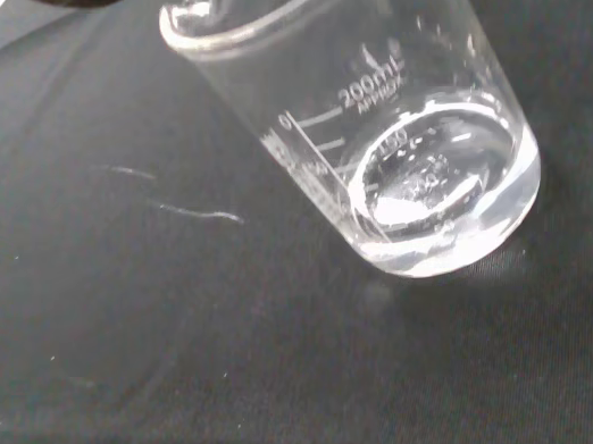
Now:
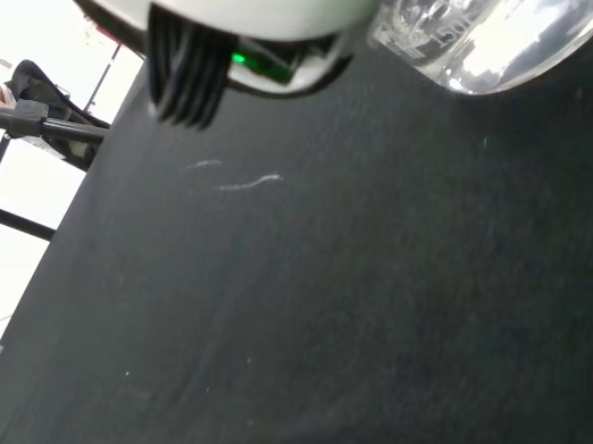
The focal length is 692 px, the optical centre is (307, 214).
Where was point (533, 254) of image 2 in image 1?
[493, 351]
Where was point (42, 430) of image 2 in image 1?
out of view
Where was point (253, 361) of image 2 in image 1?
[231, 377]
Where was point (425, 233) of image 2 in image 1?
[403, 313]
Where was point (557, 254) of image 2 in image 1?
[510, 356]
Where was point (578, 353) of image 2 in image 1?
[525, 422]
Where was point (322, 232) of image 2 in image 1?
[297, 283]
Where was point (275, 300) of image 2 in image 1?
[250, 329]
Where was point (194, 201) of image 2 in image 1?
[121, 206]
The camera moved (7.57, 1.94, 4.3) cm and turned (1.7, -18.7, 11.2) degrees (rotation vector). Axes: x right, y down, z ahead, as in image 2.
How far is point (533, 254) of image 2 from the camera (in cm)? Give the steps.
Same point in image 1: (493, 351)
Lens distortion: small
Corrected for the turn = (493, 351) rotated by (-1.7, 18.7, -11.2) degrees = (802, 327)
Parallax in x = 802 - 533 = 269 px
Pixels from centre = 802 - 307 = 495 px
Depth = (focal length * move right - pixels from centre * move ahead) / parallax = (692 * 7.57 - 495 * 4.3) / 269 = (5238.44 - 2128.5) / 269 = 3109.94 / 269 = 11.6 cm
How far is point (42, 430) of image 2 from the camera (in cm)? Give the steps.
Same point in image 1: out of view, so can't triangulate
Depth: about 33.3 cm
